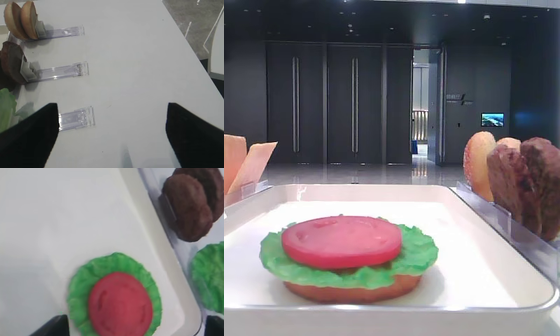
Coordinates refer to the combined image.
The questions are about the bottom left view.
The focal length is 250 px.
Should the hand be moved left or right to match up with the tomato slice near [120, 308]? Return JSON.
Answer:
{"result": "left"}
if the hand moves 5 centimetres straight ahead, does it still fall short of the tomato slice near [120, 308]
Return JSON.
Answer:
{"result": true}
